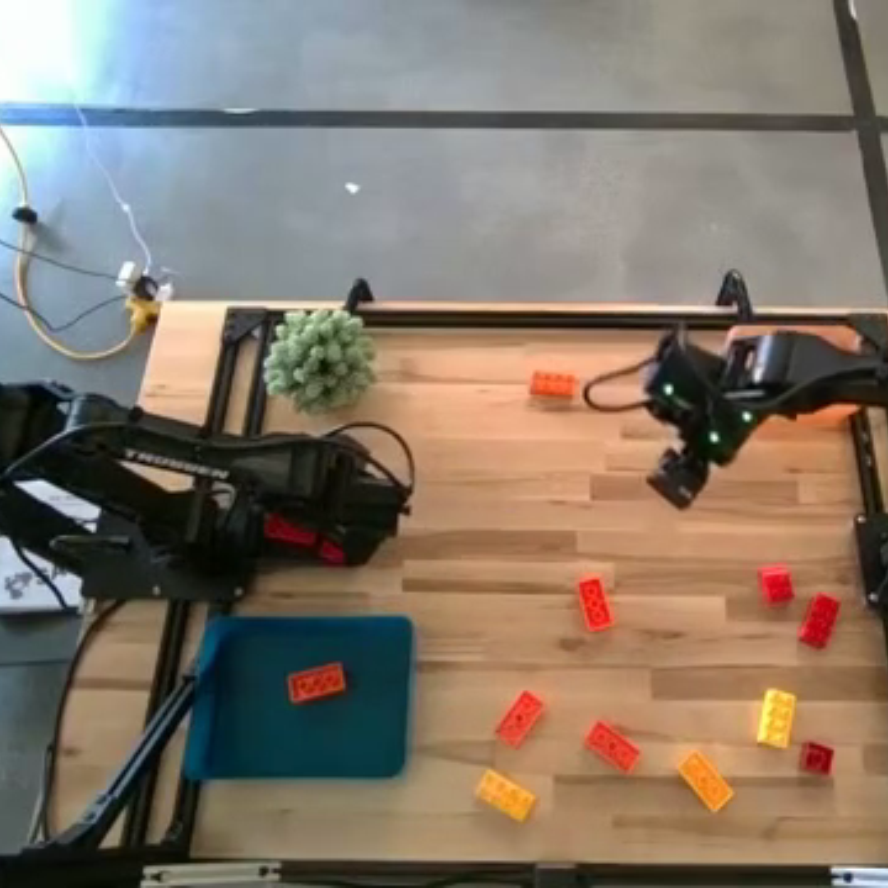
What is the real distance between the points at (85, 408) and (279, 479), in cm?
17.5
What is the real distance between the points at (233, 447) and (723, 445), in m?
0.504
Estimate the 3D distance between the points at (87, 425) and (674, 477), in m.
0.569
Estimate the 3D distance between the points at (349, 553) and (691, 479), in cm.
41.2
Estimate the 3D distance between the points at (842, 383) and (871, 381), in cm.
2.5
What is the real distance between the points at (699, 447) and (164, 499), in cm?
59.9
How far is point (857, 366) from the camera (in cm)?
71.4
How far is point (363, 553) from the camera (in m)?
0.938
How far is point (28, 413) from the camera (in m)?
0.695
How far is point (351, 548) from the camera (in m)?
0.935
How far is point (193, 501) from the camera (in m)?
0.903
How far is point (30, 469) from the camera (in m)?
0.670
